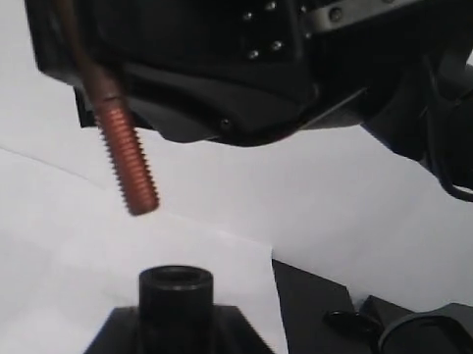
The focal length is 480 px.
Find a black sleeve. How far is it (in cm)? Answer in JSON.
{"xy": [177, 316], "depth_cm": 10.3}
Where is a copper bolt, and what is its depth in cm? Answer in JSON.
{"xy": [129, 159], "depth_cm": 12.9}
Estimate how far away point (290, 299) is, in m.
0.61
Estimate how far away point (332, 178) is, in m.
0.61
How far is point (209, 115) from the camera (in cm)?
18.1
